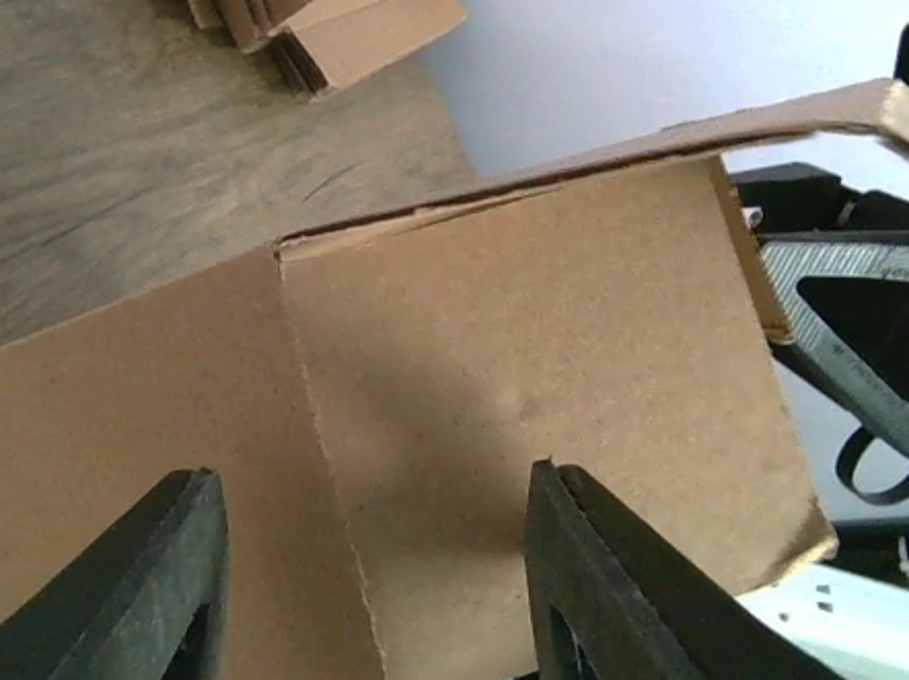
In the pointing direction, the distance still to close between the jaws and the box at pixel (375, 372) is 0.5 in.
